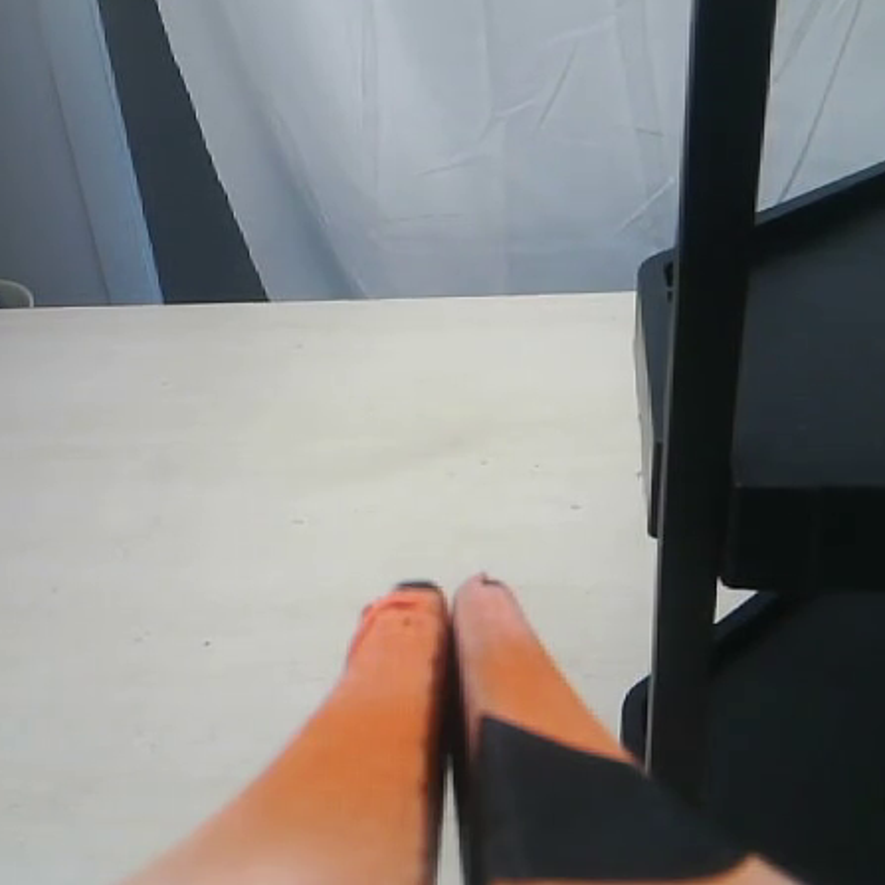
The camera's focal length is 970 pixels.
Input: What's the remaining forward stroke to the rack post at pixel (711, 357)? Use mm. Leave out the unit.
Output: 78
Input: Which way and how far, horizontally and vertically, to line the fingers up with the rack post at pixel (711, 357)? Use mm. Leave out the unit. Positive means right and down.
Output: (+51, -11)
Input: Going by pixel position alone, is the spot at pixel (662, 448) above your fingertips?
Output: yes
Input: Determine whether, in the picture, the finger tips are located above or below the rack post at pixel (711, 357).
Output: below
